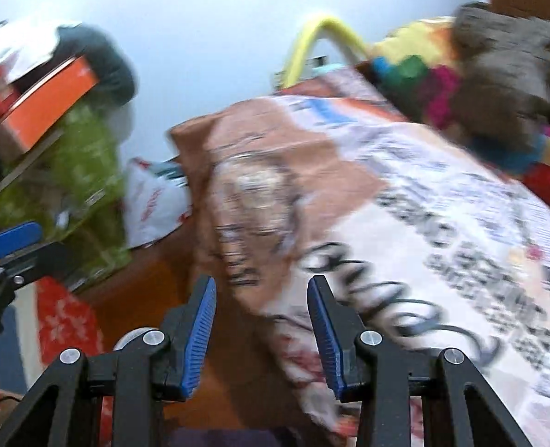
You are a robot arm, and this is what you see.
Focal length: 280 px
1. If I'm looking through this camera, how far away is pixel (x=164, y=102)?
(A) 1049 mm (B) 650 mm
(A)
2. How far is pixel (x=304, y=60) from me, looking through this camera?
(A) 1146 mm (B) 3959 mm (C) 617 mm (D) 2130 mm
(A)
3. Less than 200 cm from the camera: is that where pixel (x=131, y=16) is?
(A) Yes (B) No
(A)
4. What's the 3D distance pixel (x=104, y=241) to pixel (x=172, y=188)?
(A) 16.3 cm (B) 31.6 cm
(B)
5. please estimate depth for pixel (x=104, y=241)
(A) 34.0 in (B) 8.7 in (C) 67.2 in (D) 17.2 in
(A)
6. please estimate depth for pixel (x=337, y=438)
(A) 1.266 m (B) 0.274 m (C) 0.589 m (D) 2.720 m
(B)
